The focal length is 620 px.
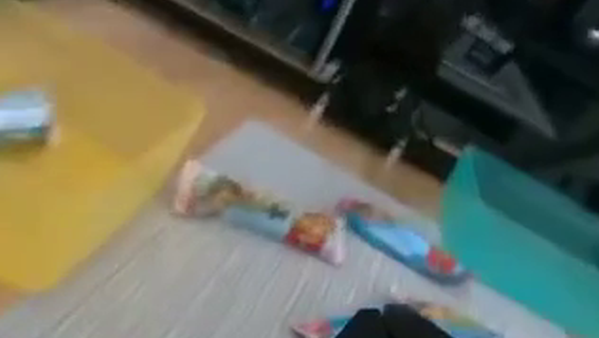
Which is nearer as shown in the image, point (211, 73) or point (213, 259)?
point (213, 259)

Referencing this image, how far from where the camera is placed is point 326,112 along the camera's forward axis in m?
0.765

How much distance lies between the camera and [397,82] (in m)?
0.736

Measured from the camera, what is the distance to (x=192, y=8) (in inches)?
33.11

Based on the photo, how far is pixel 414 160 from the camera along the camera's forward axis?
77.8cm

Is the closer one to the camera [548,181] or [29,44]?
[29,44]

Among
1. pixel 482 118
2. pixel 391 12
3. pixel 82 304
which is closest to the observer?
pixel 82 304

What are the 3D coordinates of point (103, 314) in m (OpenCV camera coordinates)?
(-0.103, 0.076, 0.317)

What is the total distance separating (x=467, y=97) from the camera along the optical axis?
1.045 meters

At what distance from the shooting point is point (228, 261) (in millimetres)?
409

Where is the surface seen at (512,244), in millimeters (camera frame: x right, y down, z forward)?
(189, 67, 538)

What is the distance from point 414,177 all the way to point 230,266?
374 millimetres

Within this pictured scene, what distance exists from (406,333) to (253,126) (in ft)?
1.791

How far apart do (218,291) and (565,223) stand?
47.4 cm

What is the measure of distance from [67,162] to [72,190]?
32 mm

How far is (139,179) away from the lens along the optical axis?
356 mm

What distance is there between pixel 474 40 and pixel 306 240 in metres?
0.261

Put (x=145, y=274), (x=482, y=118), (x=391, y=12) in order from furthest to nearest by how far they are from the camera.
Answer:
(x=482, y=118) → (x=391, y=12) → (x=145, y=274)

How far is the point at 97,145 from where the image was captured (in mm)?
451

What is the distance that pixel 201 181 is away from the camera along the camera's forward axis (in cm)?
43.4

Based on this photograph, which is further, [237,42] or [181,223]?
[237,42]

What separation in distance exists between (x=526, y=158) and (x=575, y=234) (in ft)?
0.371

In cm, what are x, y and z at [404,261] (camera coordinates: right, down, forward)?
(9.0, 7.9, 52.2)
